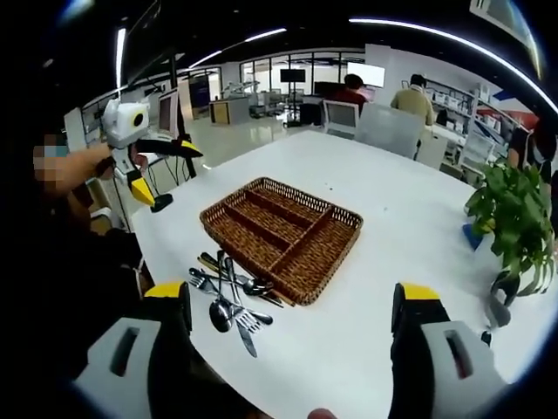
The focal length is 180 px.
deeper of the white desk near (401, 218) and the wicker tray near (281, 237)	the white desk
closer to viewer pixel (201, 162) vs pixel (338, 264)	pixel (338, 264)
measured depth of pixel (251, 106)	515.4 centimeters
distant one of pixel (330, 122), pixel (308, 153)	pixel (330, 122)
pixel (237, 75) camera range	558.6 centimeters
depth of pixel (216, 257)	40.6 centimeters
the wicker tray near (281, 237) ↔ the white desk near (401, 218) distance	37.8 centimeters
